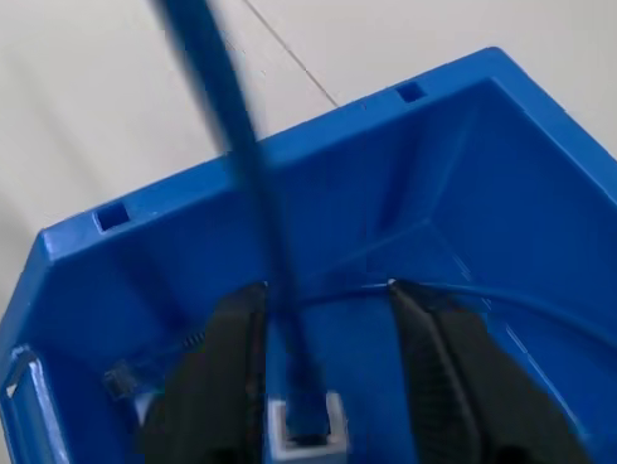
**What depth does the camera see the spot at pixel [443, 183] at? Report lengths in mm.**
About 182 millimetres.

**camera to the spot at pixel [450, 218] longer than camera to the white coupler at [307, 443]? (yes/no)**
Yes.

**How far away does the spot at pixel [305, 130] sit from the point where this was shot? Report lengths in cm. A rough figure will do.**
About 13 centimetres.

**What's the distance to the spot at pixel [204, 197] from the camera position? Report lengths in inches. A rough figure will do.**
About 5 inches.

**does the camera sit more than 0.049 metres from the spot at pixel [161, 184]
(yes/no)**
Yes.

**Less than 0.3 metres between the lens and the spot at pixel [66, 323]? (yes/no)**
Yes.

